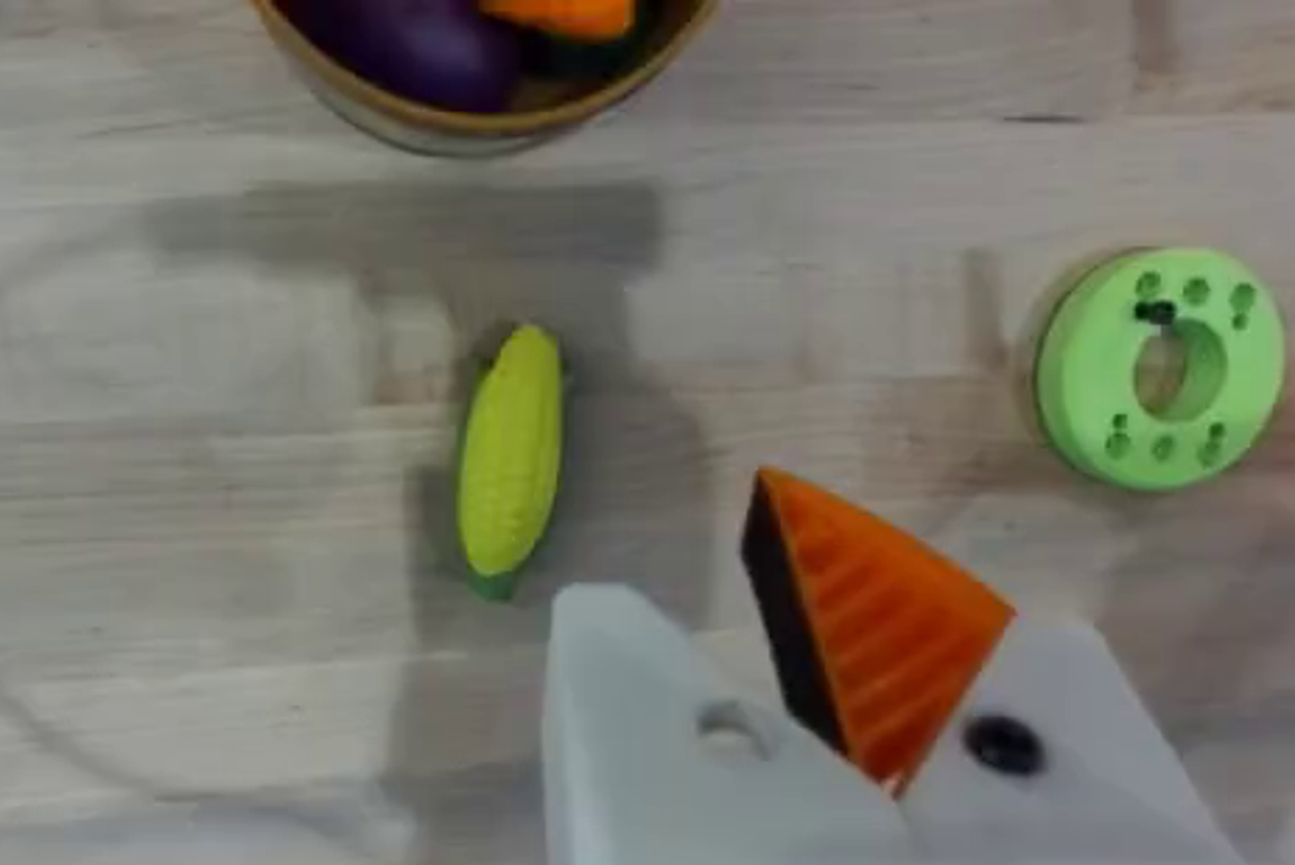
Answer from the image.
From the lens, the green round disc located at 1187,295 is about 388 millimeters away.
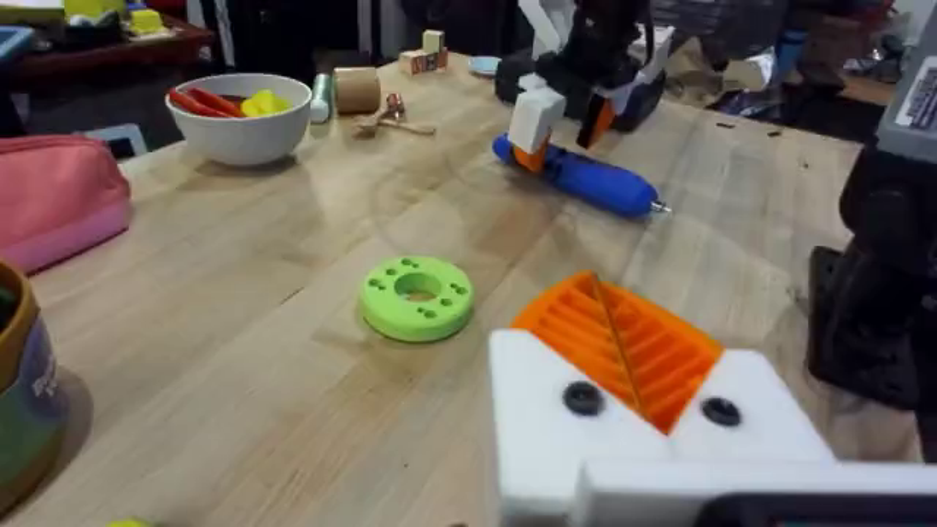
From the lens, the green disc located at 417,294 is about 440 millimeters away.
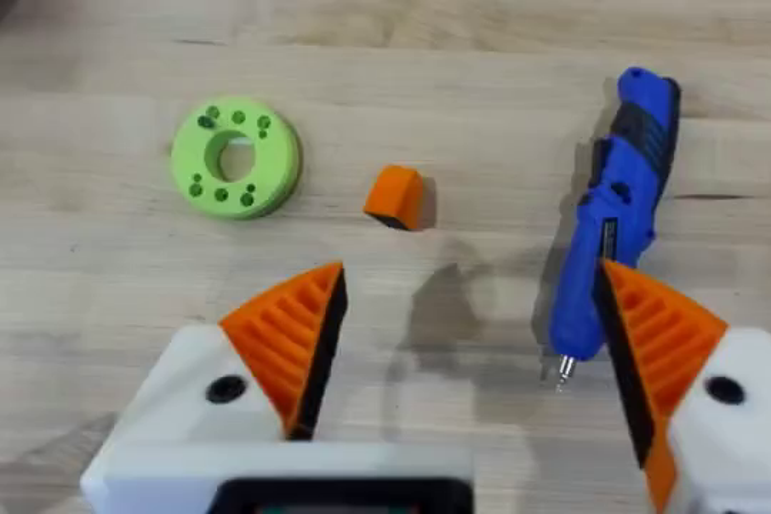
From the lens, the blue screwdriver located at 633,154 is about 349 millimeters away.
